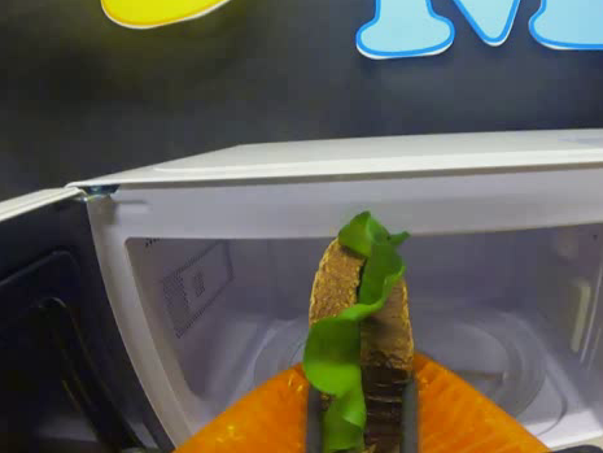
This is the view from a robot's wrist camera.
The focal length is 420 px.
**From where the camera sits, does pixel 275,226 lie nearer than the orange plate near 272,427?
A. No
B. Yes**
A

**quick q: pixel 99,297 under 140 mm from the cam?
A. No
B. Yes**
A

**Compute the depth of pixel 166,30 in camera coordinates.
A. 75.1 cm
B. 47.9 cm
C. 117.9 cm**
B

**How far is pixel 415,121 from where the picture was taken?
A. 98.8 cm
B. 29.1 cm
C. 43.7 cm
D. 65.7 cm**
C

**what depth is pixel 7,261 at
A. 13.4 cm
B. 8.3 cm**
A

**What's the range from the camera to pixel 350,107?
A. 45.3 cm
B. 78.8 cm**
A

